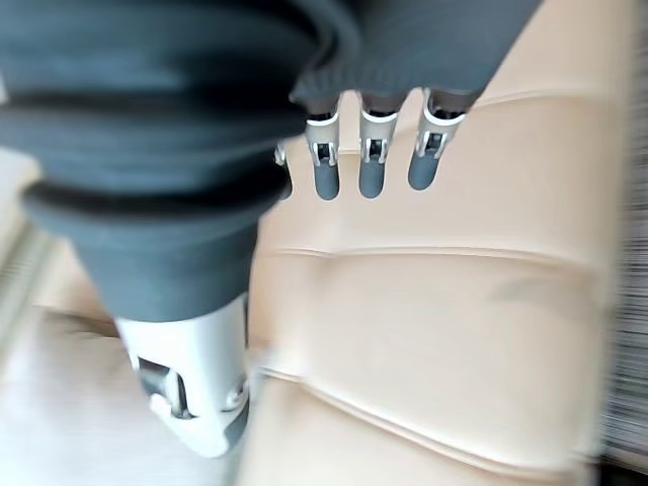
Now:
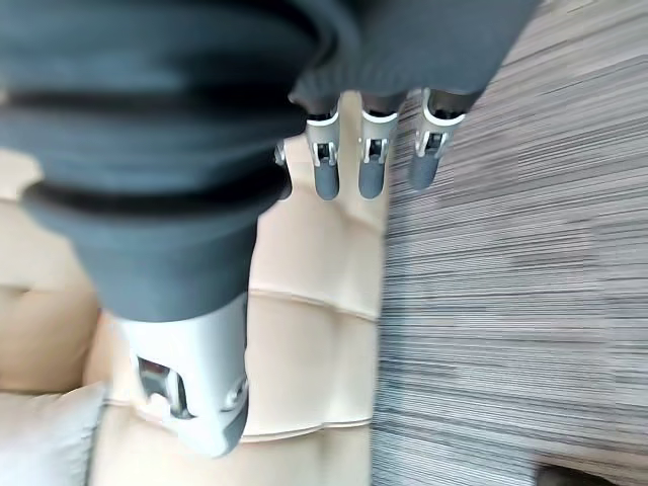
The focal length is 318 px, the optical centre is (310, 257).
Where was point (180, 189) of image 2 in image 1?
on the gripper
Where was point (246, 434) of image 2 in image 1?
[536, 466]
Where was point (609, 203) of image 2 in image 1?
out of view
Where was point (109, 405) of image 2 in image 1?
[268, 379]
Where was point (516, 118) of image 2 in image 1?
out of view
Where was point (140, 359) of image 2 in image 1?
on the gripper
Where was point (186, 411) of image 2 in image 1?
on the gripper
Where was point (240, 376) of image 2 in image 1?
on the gripper
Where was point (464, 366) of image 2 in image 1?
out of view
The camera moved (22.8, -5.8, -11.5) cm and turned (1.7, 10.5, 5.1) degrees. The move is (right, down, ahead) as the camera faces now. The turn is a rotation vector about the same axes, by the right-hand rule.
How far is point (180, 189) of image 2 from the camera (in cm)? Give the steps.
In image 1: it moves with the camera, so can't triangulate
Depth: about 5.3 cm
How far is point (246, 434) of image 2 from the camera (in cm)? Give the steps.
In image 1: (536, 466)
Lens distortion: small
Without the rotation = (536, 466) rotated by (-1.7, -10.5, -5.1) degrees = (476, 440)
Shift in x = 476 - 246 = 230 px
Pixels from centre = 476 - 310 = 166 px
Depth = (focal length * move right - pixels from centre * move ahead) / shift = (318 * 22.8 - 166 * (-11.5)) / 230 = (7250.4 - (-1909)) / 230 = 9159.4 / 230 = 39.8 cm
